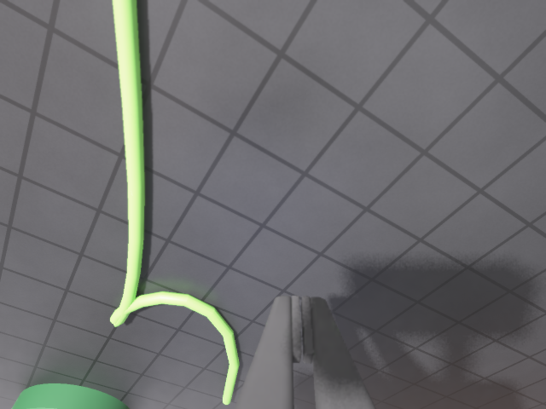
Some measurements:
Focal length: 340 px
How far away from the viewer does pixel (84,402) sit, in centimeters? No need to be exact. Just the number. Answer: 25
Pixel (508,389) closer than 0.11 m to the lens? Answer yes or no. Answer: no
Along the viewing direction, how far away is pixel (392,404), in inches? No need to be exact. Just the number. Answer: 10
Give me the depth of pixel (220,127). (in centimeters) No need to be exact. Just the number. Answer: 13
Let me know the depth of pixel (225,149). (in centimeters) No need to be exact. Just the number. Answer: 13
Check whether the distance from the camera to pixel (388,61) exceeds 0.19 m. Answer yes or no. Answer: no
